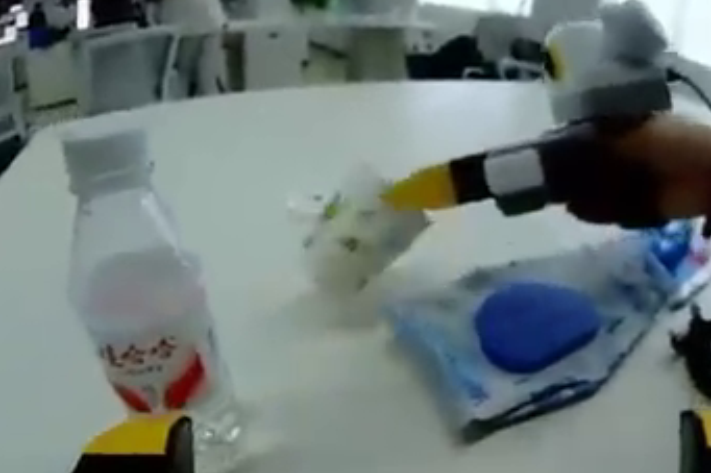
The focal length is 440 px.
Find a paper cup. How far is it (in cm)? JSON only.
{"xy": [361, 234], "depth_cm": 28.3}
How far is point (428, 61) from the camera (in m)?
2.634
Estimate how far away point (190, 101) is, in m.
0.818
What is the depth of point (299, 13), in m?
3.266
